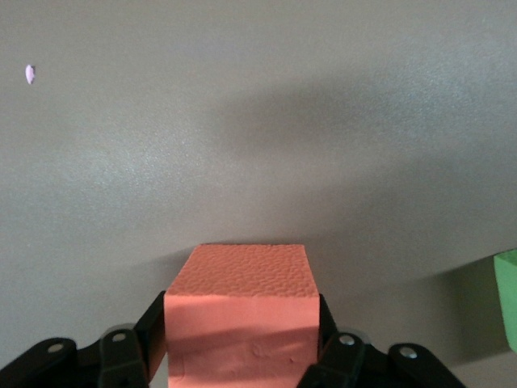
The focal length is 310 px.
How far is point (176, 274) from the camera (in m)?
0.178
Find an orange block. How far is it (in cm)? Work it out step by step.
Position in the image: (241, 302)
Opposite edges: (165, 316), (318, 316)
Apparent span = 318 - 165 = 153 px
Actual span: about 5.9 cm
Distance = focal length * actual span / apparent span = 310 * 5.9 / 153 = 12.0 cm
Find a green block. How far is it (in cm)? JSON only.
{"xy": [505, 262], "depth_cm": 16.8}
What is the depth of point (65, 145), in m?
0.165
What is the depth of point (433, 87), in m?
0.161
